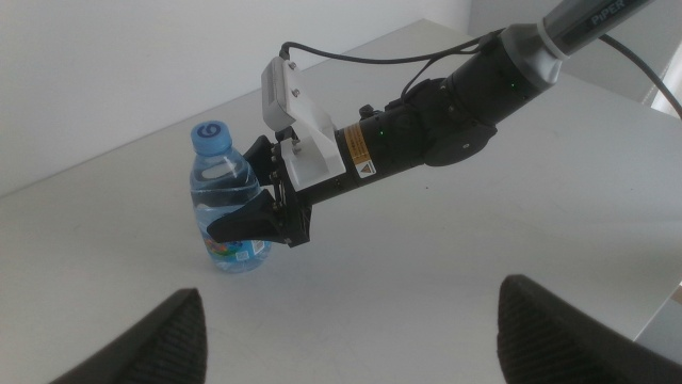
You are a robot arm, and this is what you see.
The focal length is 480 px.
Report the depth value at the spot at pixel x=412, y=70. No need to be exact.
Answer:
0.79 m
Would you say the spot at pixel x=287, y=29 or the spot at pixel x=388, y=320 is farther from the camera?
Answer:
the spot at pixel x=287, y=29
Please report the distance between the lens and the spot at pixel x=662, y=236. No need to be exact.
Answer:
0.50 m
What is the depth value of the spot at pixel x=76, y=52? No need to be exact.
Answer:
0.57 m
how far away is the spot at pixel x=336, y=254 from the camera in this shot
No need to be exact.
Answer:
0.51 m
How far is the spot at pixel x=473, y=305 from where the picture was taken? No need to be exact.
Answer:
0.45 m
